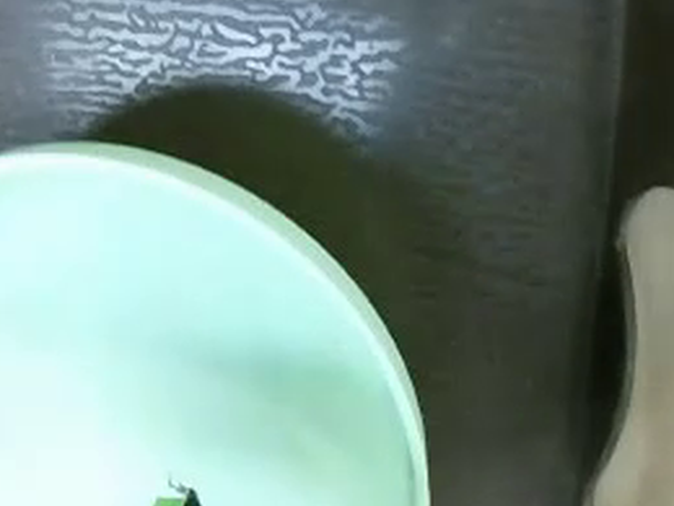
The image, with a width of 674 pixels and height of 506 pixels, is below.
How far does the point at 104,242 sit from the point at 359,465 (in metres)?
0.054

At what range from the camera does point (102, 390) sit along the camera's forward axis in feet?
0.537

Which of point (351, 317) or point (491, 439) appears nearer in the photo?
point (351, 317)

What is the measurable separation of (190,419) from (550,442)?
3.37 inches

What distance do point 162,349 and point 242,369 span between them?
0.048ft

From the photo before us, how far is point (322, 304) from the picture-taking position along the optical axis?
5.54 inches

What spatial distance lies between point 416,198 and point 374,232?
0.037 ft

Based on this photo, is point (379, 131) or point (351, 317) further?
point (379, 131)

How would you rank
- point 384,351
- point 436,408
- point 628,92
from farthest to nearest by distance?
point 436,408 > point 628,92 > point 384,351

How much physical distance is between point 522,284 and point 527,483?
1.93 inches

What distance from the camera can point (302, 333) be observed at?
147 mm

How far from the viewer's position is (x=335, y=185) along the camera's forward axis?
192mm

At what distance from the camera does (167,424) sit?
165 mm

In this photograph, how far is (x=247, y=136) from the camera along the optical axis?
0.191 metres

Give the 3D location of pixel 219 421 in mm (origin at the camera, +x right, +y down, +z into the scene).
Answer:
(-21, 29, 161)

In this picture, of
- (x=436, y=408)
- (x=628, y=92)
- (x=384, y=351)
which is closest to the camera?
(x=384, y=351)

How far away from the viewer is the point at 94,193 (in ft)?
0.475

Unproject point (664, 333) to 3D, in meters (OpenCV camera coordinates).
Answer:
(0.066, 0.016, 0.181)

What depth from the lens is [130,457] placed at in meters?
0.169

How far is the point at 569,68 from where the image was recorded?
0.590 feet

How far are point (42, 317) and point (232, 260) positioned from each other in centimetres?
3.8

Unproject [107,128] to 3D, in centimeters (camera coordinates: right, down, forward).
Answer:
(-4.8, -2.6, 19.3)

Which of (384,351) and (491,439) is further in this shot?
(491,439)
